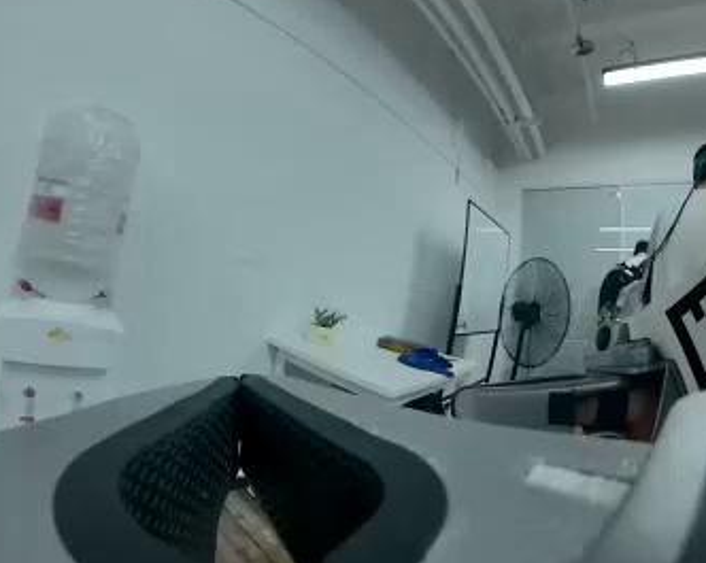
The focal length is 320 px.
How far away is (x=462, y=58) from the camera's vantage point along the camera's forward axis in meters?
2.11

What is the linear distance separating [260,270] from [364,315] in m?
0.81

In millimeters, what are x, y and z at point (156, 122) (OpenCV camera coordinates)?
(-637, -528, 840)

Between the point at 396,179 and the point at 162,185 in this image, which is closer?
the point at 162,185

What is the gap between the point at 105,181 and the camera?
1.859 ft

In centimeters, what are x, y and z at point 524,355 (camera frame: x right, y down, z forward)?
(131.8, 58.8, 254.9)

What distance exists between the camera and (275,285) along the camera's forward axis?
1365 mm

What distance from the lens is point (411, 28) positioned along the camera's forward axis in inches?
84.79

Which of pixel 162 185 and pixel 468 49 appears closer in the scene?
pixel 162 185

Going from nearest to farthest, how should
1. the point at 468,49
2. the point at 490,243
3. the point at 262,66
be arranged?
1. the point at 262,66
2. the point at 468,49
3. the point at 490,243

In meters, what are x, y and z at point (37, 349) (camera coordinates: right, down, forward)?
(-0.645, 0.190, 0.479)

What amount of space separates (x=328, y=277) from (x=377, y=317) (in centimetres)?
53.8

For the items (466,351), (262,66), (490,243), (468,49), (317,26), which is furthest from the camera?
(466,351)

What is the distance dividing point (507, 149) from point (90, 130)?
175.20 inches

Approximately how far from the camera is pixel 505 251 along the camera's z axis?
310.1cm

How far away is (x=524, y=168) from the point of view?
12.520 ft

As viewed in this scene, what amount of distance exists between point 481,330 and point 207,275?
2.23 meters

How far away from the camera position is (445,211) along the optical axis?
8.857 feet

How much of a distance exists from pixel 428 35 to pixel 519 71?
0.88 metres

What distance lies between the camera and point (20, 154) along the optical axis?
52.5 centimetres

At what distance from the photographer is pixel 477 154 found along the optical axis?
3.34 metres

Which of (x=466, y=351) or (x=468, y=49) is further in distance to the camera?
(x=466, y=351)

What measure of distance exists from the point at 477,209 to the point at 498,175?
1.95 m
